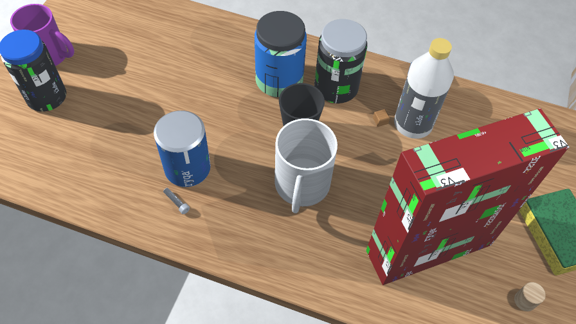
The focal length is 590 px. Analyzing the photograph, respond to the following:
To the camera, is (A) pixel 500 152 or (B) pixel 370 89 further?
(B) pixel 370 89

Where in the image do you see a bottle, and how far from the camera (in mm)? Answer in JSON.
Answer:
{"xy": [425, 90], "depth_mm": 891}

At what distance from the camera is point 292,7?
2317 millimetres

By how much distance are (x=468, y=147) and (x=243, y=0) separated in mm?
1823

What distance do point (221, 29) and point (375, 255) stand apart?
0.531 meters

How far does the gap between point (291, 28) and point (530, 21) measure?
1703mm

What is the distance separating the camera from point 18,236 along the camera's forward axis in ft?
5.823

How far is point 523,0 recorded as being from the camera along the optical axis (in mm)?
2377

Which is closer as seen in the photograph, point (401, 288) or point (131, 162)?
point (401, 288)

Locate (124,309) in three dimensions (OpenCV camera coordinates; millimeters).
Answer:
(-462, 417, 1667)

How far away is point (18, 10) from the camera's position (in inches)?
39.55

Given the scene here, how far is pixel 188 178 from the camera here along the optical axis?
90.7cm

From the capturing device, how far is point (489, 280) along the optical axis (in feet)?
2.843

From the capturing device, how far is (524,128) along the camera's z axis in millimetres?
673

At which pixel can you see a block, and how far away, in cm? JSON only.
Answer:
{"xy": [381, 117], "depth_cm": 99.2}

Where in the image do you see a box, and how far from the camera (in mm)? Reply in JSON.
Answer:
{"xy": [460, 193], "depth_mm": 657}

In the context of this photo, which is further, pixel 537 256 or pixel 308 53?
pixel 308 53

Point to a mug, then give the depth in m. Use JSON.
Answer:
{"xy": [305, 152], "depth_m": 0.948}

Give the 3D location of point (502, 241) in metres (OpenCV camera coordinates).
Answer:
(0.327, 0.121, 0.901)

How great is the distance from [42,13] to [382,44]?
56.88 inches

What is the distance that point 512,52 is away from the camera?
2.227 m
